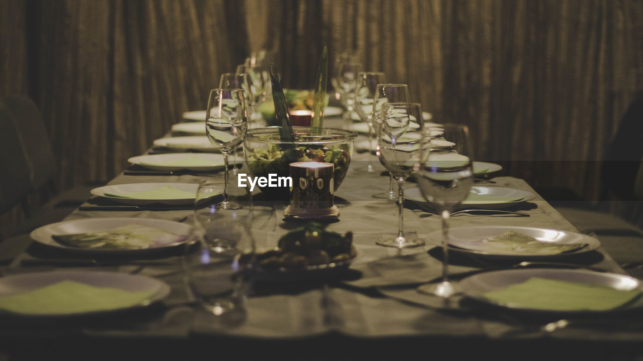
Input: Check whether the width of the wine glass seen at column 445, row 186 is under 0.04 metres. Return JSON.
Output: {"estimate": false}
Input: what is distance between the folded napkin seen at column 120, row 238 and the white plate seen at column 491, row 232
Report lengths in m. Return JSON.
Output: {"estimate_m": 0.6}
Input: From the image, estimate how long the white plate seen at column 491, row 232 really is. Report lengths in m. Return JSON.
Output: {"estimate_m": 0.3}
